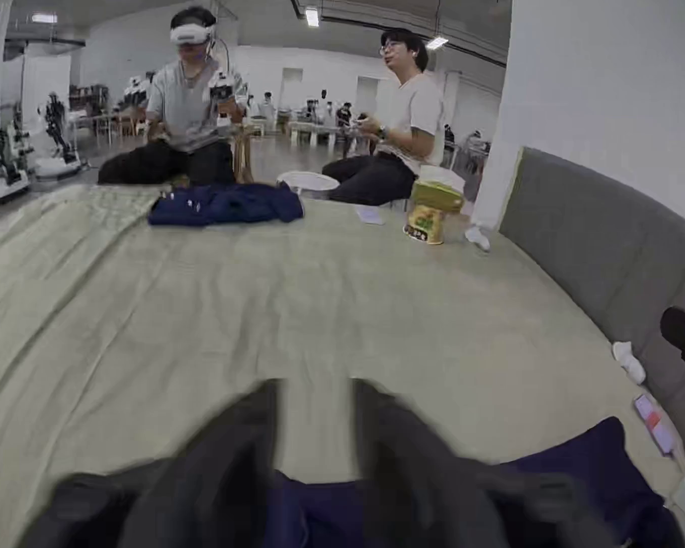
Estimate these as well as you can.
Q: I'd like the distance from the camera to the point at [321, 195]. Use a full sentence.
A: Along the camera's viewing axis, the point at [321, 195] is 47.9in out.
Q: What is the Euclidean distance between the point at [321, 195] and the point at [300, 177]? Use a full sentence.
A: Taking depth into account, the point at [321, 195] and the point at [300, 177] are 8.4in apart.
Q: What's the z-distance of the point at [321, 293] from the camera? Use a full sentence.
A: From the lens, the point at [321, 293] is about 20.2in away.
